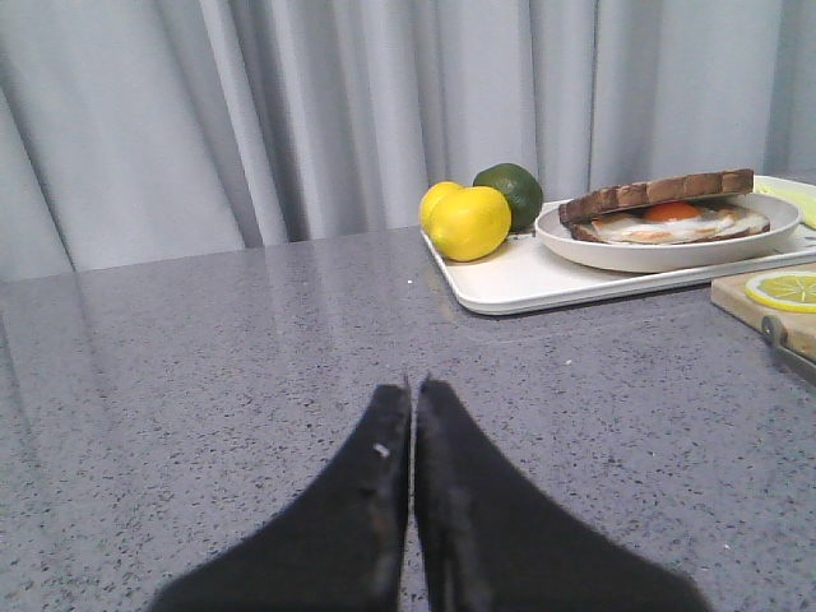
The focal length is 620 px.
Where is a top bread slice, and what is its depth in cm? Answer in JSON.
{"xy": [616, 198], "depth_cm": 47.8}
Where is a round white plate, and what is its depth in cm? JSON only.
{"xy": [625, 258], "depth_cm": 44.7}
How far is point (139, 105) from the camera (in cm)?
65.5
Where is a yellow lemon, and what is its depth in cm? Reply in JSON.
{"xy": [468, 223], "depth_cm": 52.7}
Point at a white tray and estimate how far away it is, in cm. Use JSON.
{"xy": [519, 279], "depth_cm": 49.5}
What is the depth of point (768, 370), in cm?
32.2
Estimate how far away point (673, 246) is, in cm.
42.7
